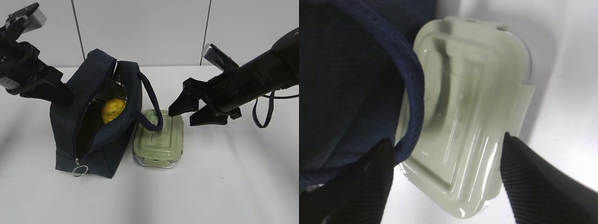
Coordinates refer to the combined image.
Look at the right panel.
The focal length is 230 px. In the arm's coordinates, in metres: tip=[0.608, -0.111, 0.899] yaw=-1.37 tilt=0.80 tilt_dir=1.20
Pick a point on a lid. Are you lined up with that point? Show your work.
Lid: at (472, 121)
Where the gripper would land if lowered straight down: (492, 138)
Offset right in the picture ≈ -0.015 m
Offset up in the picture ≈ 0.011 m
Picture right, in the arm's axes = (cos(yaw), sin(yaw)) = (cos(-1.37), sin(-1.37)) = (0.199, -0.980)
Picture up, in the arm's axes = (-sin(yaw), cos(yaw)) = (0.980, 0.199)
Move = offset right * picture right + offset up * picture up = -0.015 * (0.199, -0.980) + 0.011 * (0.980, 0.199) = (0.008, 0.017) m
New position = tip + move = (0.608, -0.111) + (0.008, 0.017) = (0.616, -0.094) m
Length of the move = sqrt(0.008^2 + 0.017^2) = 0.019 m
Lined up (within 0.02 m)? 0.019 < 0.02, so yes
